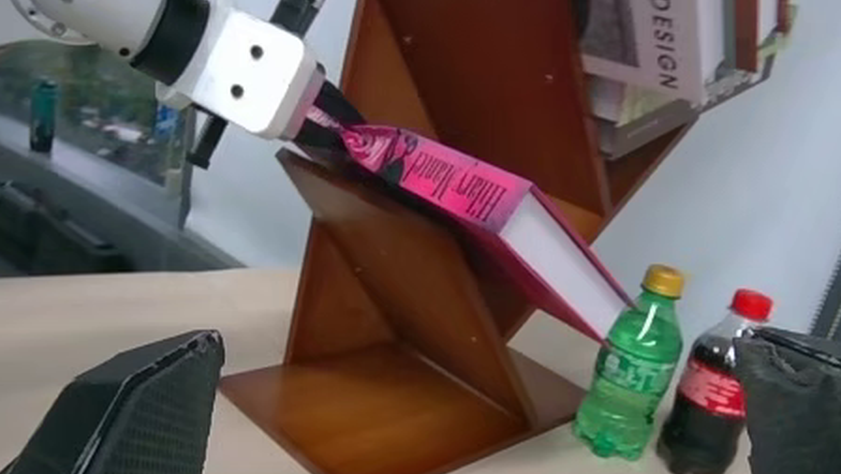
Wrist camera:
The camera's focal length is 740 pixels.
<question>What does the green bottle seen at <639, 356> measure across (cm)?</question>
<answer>Something like 5.5 centimeters.</answer>
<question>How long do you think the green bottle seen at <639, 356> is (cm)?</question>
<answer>Best guess, 15.9 centimeters.</answer>
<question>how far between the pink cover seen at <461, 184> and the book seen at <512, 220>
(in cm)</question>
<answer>3.9 centimeters or so.</answer>
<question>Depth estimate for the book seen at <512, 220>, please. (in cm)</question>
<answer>It's about 37.5 centimeters away.</answer>
